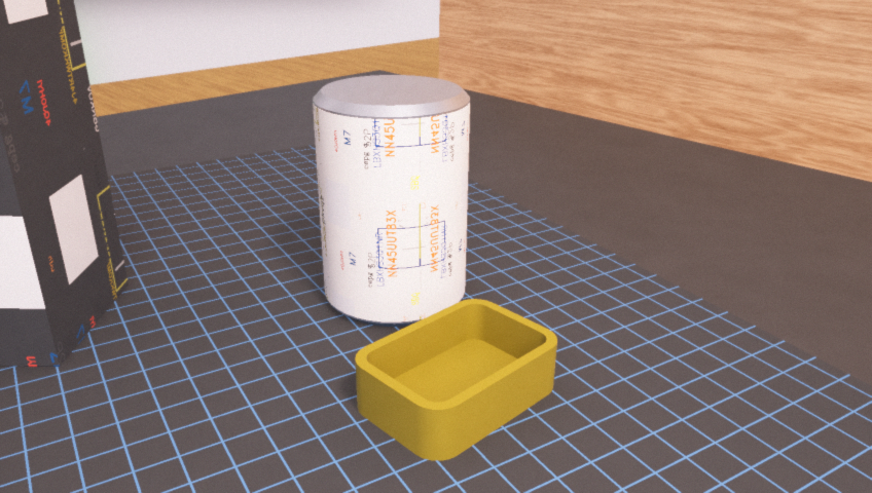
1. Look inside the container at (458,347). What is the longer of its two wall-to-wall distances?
~7cm
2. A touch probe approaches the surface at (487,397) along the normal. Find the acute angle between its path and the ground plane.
~0°
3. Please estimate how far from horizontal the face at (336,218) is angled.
~90°
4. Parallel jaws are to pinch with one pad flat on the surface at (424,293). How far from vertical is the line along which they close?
~90°
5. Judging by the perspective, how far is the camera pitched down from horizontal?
~25°
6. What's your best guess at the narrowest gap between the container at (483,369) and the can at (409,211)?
~2cm
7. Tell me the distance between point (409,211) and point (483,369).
~8cm
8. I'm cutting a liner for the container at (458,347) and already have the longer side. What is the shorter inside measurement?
~4cm
